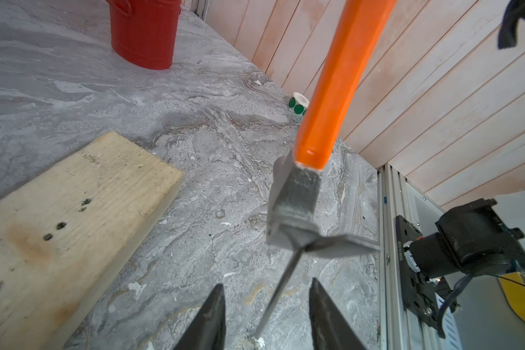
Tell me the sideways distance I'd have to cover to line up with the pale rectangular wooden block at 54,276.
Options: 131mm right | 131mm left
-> 131mm left
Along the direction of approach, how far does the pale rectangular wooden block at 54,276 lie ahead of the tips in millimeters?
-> 20mm
